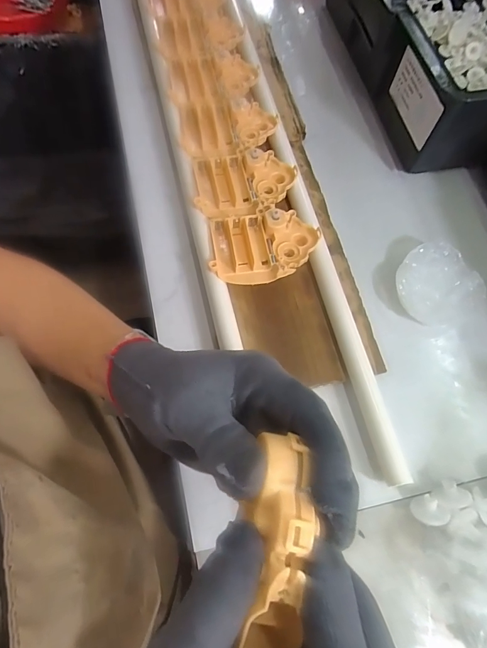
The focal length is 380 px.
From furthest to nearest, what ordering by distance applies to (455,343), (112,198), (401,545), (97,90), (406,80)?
(112,198), (97,90), (406,80), (455,343), (401,545)

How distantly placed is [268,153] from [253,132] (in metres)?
0.03

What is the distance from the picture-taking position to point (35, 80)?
668 mm

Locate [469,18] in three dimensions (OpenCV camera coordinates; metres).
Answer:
(0.320, -0.432, 0.572)

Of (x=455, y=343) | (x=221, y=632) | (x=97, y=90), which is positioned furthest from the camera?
(x=97, y=90)

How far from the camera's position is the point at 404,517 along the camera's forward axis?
307 mm

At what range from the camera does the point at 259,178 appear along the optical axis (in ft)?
1.28

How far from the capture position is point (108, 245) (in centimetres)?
98.3

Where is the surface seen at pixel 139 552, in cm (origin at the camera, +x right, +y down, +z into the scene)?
(-6.4, 14.0, 22.8)

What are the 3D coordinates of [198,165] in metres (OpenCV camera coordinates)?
(-0.046, -0.161, 0.395)

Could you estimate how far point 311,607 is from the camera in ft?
0.43

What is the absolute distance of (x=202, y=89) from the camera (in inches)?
17.50

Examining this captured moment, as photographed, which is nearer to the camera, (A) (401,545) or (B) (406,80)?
(A) (401,545)

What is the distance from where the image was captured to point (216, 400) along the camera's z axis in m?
0.18

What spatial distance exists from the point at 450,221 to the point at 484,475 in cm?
26.8

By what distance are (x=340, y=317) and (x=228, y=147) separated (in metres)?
0.21

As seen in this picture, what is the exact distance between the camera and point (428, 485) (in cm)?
32.0

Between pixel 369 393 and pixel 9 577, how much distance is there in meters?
0.28

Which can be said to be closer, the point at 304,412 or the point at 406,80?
the point at 304,412

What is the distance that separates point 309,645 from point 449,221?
43.5cm

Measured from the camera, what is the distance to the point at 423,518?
0.30m

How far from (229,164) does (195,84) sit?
12.6 centimetres
